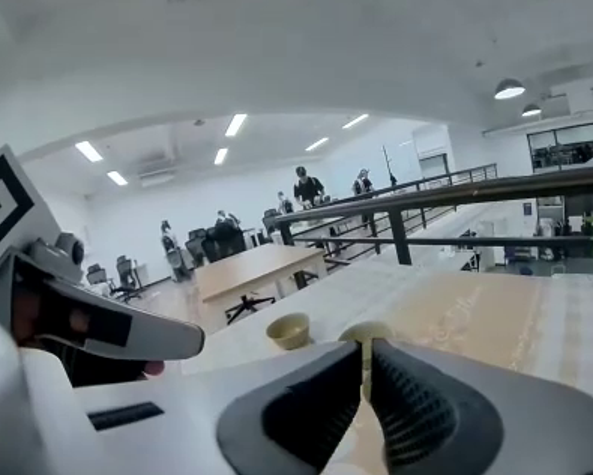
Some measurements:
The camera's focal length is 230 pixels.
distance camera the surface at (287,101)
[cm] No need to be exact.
240 centimeters

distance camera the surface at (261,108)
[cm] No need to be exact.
236 centimeters

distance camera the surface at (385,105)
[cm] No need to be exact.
294 centimeters

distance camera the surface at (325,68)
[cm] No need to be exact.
224 centimeters

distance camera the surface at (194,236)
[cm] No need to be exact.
380 centimeters

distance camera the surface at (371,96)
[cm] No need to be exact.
274 centimeters

